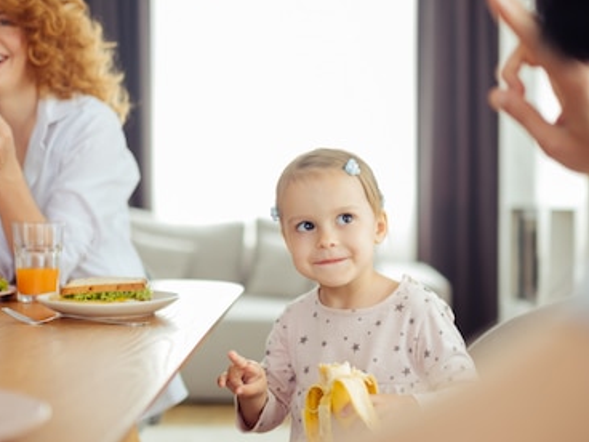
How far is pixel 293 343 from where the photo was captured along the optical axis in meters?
1.71

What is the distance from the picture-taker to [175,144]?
6080mm

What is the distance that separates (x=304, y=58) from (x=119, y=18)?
125 centimetres

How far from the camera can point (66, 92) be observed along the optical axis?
7.68 ft

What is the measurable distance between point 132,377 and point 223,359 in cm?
354

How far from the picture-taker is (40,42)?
2301 millimetres

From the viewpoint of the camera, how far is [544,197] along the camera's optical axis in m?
4.86

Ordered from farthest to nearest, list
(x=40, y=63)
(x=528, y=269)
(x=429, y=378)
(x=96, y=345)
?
(x=528, y=269)
(x=40, y=63)
(x=429, y=378)
(x=96, y=345)

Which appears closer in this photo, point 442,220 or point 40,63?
point 40,63

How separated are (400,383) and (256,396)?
0.25m

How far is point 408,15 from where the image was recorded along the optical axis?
6.10 metres

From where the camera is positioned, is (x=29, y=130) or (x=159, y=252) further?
(x=159, y=252)

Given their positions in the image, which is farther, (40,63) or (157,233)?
(157,233)

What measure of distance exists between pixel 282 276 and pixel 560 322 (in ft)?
15.9

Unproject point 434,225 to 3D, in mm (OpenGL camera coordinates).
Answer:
(960, -27, -6118)

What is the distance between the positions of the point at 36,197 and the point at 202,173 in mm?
3827

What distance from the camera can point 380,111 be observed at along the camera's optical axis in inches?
240

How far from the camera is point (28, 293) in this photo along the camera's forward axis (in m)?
1.71

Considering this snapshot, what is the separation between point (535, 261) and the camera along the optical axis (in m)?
5.14

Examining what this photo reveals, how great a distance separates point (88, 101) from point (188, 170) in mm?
3792

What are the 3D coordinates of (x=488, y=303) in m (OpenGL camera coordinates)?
(1.34, -0.57, -6.14)

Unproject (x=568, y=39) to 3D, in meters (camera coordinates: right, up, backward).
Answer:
(0.16, 0.11, -0.53)

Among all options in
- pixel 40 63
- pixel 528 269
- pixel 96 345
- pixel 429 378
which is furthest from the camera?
pixel 528 269
